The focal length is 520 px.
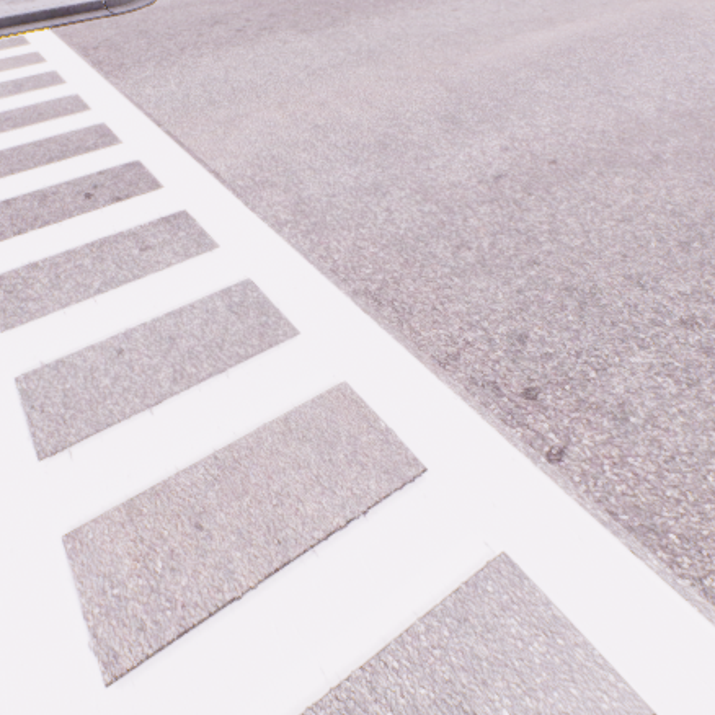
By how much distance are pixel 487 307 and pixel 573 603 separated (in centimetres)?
210

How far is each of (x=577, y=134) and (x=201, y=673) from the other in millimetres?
6319

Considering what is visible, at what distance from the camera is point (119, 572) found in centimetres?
268

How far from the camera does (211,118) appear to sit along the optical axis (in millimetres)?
6636

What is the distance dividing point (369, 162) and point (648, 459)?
4.05 metres

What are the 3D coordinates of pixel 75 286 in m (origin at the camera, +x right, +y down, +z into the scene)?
(-2.40, -0.61, 4.26)

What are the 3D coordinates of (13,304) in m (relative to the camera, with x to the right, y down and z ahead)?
(-2.84, -0.44, 4.11)

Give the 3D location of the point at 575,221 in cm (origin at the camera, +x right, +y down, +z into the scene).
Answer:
(197, -126, 484)

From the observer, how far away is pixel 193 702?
2.31 metres

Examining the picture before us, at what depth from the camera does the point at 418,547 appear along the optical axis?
278 centimetres

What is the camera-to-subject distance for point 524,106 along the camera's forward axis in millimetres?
6654

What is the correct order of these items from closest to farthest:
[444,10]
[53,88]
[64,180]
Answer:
[64,180] → [53,88] → [444,10]

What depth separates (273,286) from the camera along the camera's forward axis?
4235 millimetres

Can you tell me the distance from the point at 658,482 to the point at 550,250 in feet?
7.17

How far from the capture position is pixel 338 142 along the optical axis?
19.8 feet

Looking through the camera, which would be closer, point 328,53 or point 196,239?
point 196,239

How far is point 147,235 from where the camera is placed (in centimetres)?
477

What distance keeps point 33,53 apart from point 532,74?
8.69 m

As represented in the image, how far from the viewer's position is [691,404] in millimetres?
3420

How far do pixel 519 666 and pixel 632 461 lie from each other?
1350 millimetres

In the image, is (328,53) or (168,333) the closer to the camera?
(168,333)

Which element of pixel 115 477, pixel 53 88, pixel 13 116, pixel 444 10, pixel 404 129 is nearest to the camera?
pixel 115 477

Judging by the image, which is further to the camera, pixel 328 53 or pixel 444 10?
pixel 444 10
